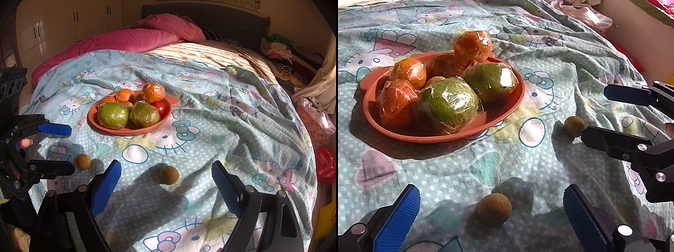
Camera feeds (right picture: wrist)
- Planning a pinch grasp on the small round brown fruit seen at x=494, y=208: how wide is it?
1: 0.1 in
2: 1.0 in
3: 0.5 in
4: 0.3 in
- 2
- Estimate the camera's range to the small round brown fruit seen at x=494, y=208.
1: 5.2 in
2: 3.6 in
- 1
